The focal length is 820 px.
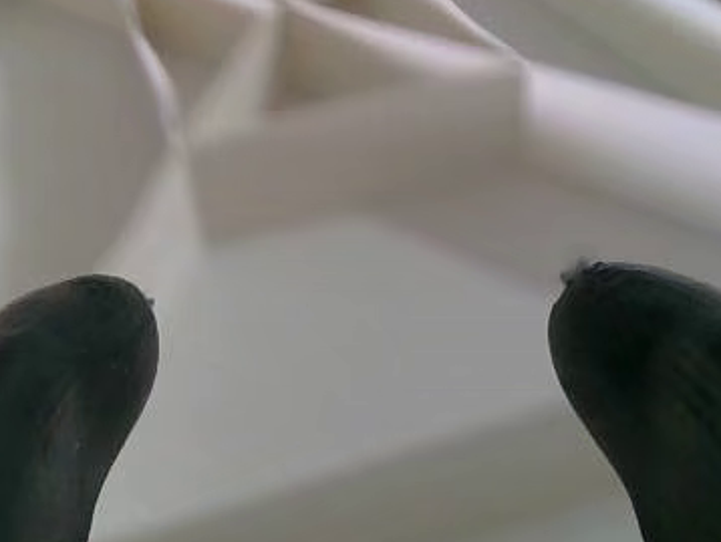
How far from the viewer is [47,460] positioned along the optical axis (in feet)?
0.213

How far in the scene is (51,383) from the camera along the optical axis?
0.069 meters

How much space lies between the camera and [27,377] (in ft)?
0.220

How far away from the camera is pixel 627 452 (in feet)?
0.291

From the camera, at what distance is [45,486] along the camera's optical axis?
0.212 feet

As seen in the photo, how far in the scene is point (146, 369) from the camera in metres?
0.094

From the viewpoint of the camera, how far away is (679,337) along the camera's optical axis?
2.98 inches

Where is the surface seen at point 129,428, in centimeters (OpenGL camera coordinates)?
(-2.7, -1.9, -9.4)

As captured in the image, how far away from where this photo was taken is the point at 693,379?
0.073m

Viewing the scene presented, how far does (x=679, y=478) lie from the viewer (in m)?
0.079

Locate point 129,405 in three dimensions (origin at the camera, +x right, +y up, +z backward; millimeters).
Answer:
(-26, -15, -90)

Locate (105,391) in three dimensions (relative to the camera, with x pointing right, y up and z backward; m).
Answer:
(-0.026, -0.012, -0.081)
